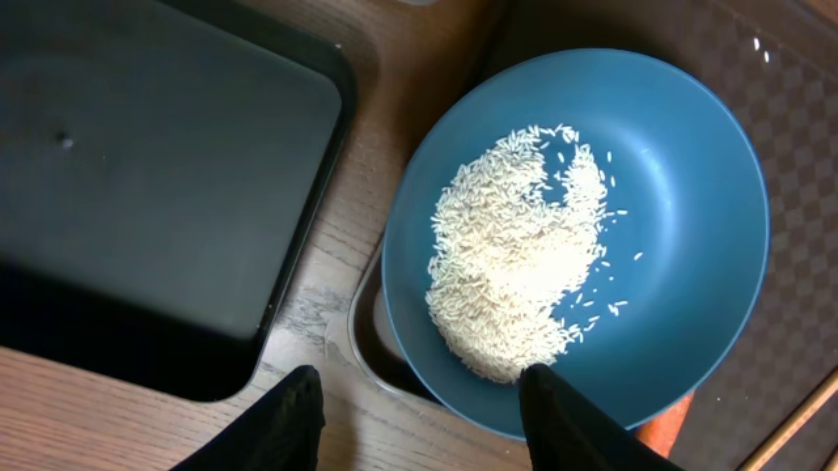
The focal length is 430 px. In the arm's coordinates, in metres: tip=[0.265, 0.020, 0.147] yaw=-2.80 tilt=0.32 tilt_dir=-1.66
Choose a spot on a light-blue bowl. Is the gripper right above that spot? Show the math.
Light-blue bowl: at (647, 115)
Where the gripper would land: (389, 270)
Gap right in the picture ≈ 0.138 m
Gap up in the picture ≈ 0.075 m
Picture right, in the arm's axes = (cos(yaw), sin(yaw)) = (cos(-2.80), sin(-2.80)) = (-0.942, -0.335)
Picture up, in the arm's axes = (-sin(yaw), cos(yaw)) = (0.335, -0.942)
Move = gap right × picture right + gap up × picture up = 0.138 × (-0.942, -0.335) + 0.075 × (0.335, -0.942) = (-0.105, -0.117) m
Goal = tip + move = (0.265, 0.020) + (-0.105, -0.117) = (0.160, -0.097) m
Distance to move = √((-0.105)² + (-0.117)²) = 0.157 m
Lined up (within 0.02 m)? 0.157 ≥ 0.02, so no
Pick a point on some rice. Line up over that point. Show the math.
Rice: at (516, 246)
Where the gripper would land: (389, 270)
Gap right in the picture ≈ 0.075 m
Gap up in the picture ≈ 0.002 m
Picture right, in the arm's axes = (cos(yaw), sin(yaw)) = (cos(-2.80), sin(-2.80)) = (-0.942, -0.335)
Picture up, in the arm's axes = (-sin(yaw), cos(yaw)) = (0.335, -0.942)
Move = gap right × picture right + gap up × picture up = 0.075 × (-0.942, -0.335) + 0.002 × (0.335, -0.942) = (-0.070, -0.027) m
Goal = tip + move = (0.265, 0.020) + (-0.070, -0.027) = (0.195, -0.007) m
Distance to move = √((-0.070)² + (-0.027)²) = 0.075 m
Lined up already (within 0.02 m)? 0.075 ≥ 0.02, so no
